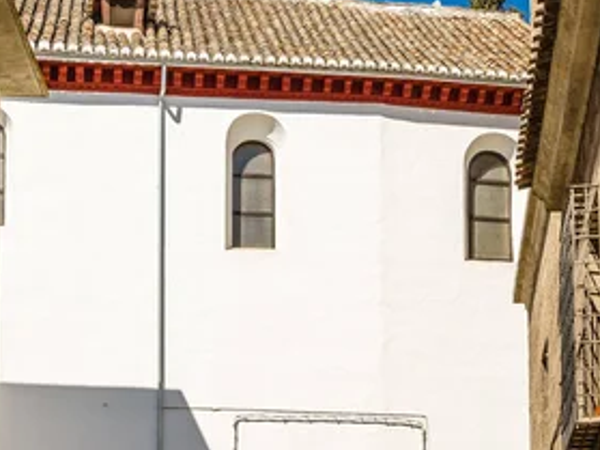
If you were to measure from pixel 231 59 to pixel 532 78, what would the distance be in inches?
737

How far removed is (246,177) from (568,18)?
20953mm

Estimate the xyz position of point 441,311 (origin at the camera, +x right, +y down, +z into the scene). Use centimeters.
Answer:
(198, 120, 3780)

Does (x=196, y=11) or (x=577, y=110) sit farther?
(x=196, y=11)

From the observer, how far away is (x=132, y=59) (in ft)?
123

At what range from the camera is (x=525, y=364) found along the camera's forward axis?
125ft

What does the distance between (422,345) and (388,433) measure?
141 centimetres

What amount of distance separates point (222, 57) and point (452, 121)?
11.6 feet

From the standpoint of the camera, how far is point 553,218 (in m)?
22.3

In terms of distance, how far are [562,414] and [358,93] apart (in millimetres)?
18383

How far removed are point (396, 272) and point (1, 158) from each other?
9336mm

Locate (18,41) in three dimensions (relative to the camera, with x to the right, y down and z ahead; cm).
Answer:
(-310, -201, 2965)

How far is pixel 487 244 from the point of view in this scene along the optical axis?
38.3 metres

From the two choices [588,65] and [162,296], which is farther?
[162,296]

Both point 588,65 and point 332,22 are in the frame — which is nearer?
point 588,65

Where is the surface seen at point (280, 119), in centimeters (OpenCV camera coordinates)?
(-27, -149, 3810)

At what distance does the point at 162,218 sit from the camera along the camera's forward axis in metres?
37.4

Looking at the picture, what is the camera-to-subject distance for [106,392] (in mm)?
36677

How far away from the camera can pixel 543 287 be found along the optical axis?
2500 centimetres

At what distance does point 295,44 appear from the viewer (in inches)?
1528

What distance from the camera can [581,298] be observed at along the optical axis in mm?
17860
